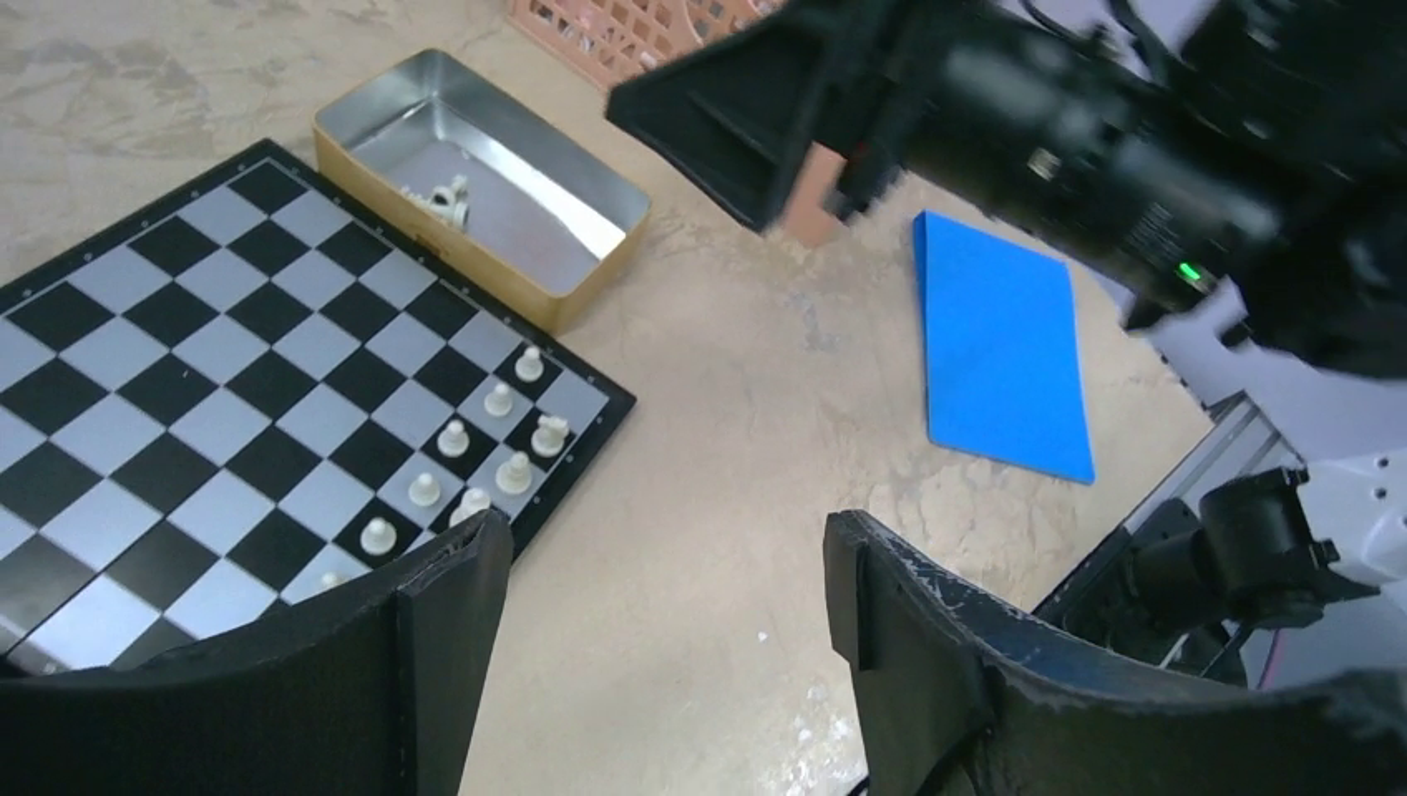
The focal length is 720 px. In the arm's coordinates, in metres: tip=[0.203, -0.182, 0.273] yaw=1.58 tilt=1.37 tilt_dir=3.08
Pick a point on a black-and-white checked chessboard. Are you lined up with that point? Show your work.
Black-and-white checked chessboard: at (251, 349)
Where the gripper would land if lowered vertically: (524, 700)
Error right in the picture ≈ -0.168 m
Error up in the picture ≈ 0.163 m
Picture right, in the arm's axes = (cos(yaw), sin(yaw)) = (cos(1.58), sin(1.58)) = (-0.009, 1.000)
Picture up, in the arm's axes = (-sin(yaw), cos(yaw)) = (-1.000, -0.009)
Move = error right · picture right + error up · picture up = -0.168 · (-0.009, 1.000) + 0.163 · (-1.000, -0.009) = (-0.161, -0.169) m
Target = tip + move = (0.203, -0.182) + (-0.161, -0.169) = (0.042, -0.351) m
Length of the move = √((-0.161)² + (-0.169)²) = 0.233 m
Lined up (within 0.02 m)? 0.233 ≥ 0.02, so no
